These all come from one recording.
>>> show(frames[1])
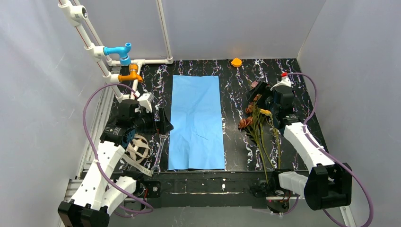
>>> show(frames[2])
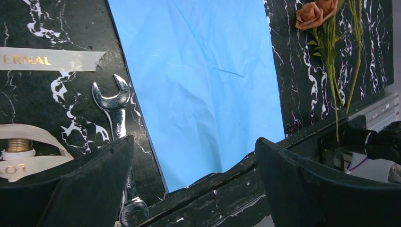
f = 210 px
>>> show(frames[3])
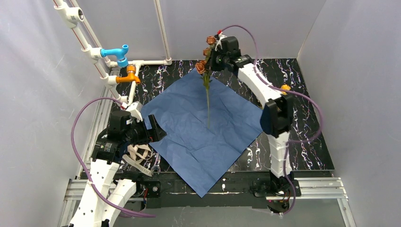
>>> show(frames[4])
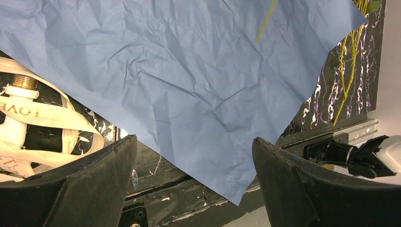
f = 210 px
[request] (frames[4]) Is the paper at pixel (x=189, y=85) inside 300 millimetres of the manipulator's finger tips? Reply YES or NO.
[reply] YES
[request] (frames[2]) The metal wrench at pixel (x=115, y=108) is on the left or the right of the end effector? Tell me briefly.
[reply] I'm going with left.
